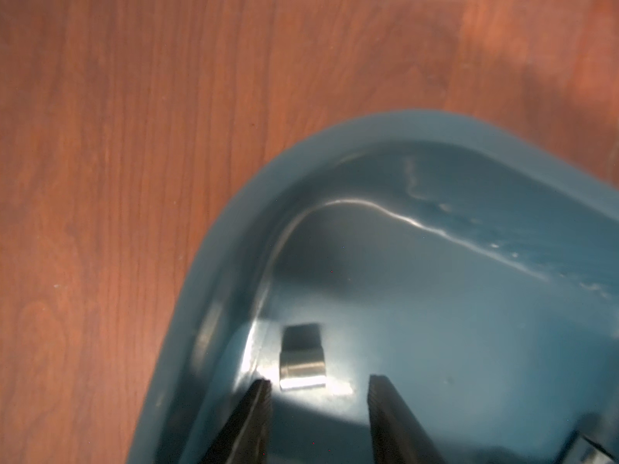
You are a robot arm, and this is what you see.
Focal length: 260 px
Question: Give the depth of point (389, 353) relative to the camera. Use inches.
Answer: 5.1 inches

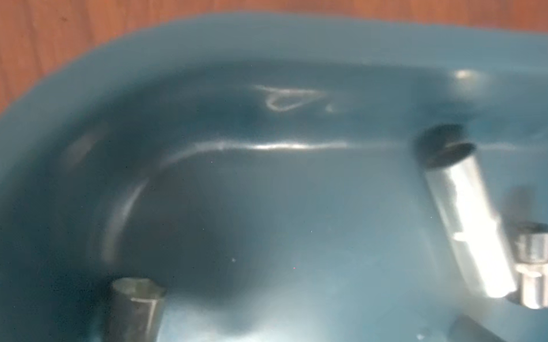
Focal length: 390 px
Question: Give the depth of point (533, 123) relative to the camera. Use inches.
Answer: 5.3 inches

